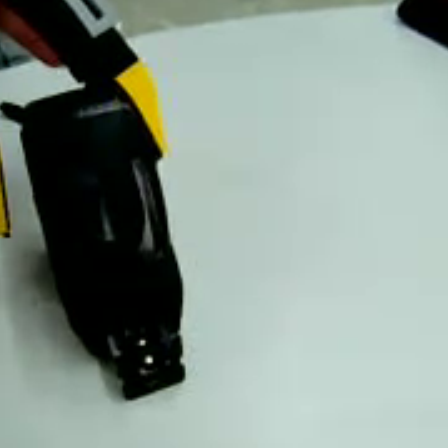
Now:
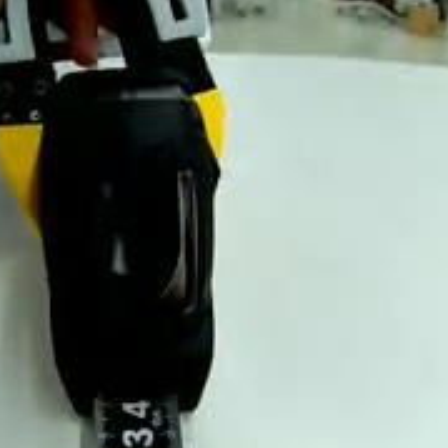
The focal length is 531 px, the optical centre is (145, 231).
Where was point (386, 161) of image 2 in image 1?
[287, 106]
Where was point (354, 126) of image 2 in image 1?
[253, 80]
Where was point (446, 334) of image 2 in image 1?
[361, 235]
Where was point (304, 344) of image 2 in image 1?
[249, 266]
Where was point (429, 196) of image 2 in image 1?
[328, 128]
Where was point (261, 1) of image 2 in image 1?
out of view
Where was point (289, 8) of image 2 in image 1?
out of view
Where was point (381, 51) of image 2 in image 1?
out of view
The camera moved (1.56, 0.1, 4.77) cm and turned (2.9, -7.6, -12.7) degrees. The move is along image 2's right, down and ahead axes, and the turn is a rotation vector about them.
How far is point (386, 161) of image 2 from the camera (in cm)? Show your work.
Same point in image 1: (287, 106)
Lens distortion: too large to triangulate
Depth by eye: about 29.2 cm
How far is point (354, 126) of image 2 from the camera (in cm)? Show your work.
Same point in image 1: (253, 80)
Lens distortion: too large to triangulate
Depth by eye: about 33.9 cm
